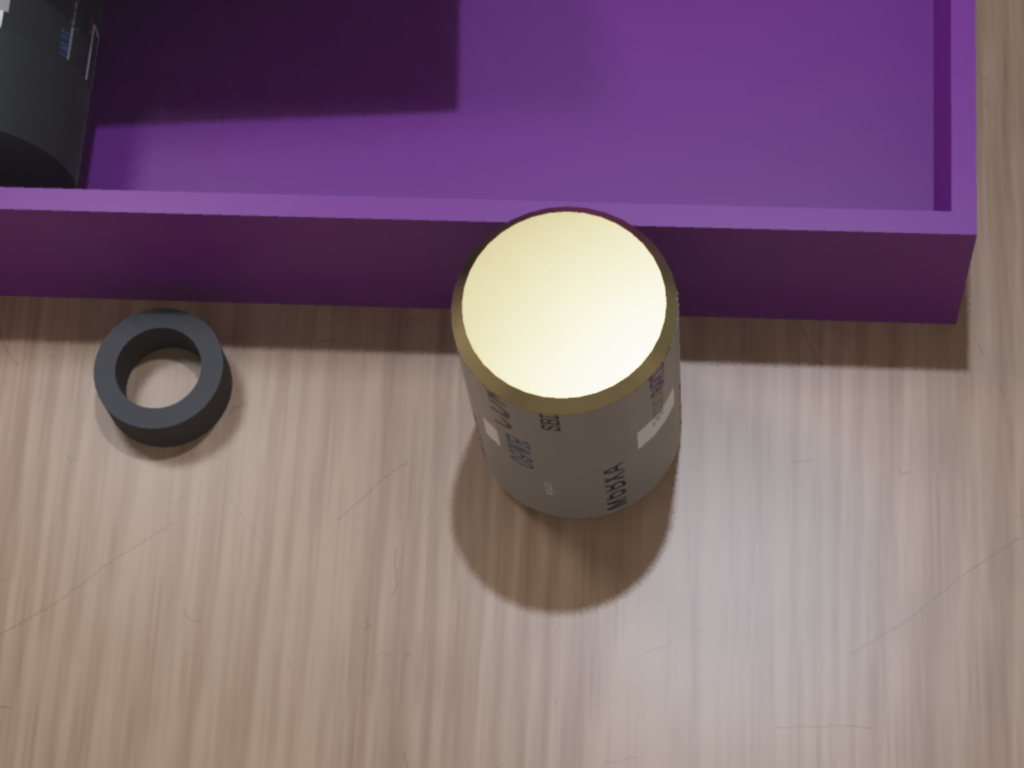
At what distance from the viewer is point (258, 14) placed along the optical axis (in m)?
0.959

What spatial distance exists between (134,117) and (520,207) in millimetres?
190

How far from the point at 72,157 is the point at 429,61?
0.485ft

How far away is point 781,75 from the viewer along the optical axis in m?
0.931

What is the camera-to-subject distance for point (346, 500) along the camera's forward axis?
88.0cm

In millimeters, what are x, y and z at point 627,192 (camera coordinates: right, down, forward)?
(44, -72, 916)

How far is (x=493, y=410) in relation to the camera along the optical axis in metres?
0.794

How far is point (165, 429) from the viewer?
878 millimetres

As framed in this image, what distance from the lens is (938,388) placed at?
2.887 ft

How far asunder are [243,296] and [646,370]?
199 mm

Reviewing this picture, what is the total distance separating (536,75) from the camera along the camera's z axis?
3.080 ft

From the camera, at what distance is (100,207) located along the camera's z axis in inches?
33.43

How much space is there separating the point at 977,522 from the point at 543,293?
18.9cm

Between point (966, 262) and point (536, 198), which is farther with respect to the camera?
point (536, 198)

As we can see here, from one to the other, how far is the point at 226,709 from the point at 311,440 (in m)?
0.104

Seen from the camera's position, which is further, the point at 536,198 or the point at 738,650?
the point at 536,198

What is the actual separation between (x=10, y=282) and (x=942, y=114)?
35.1cm

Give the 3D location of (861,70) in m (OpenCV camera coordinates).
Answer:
(0.134, -0.120, 0.929)

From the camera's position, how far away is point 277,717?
85.1 cm

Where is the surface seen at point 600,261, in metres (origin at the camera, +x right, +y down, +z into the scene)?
(0.029, -0.040, 0.788)
